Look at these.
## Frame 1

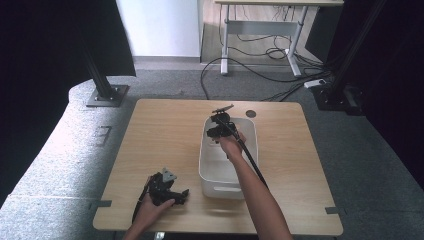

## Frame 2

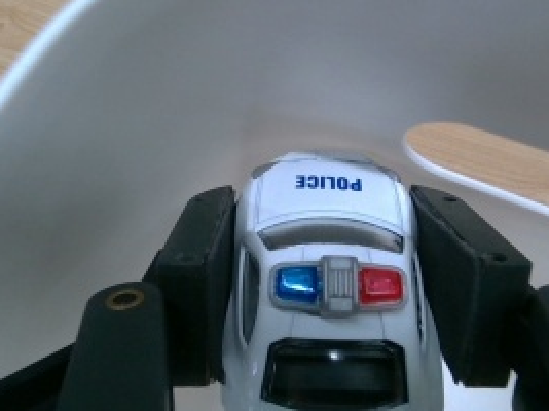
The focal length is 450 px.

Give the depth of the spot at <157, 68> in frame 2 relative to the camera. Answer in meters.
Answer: Roughly 0.078 m from the viewpoint.
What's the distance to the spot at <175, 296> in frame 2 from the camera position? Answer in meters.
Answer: Maybe 0.074 m.
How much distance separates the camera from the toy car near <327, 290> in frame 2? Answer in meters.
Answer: It's about 0.078 m away.
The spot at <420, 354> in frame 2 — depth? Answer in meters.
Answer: Around 0.079 m.
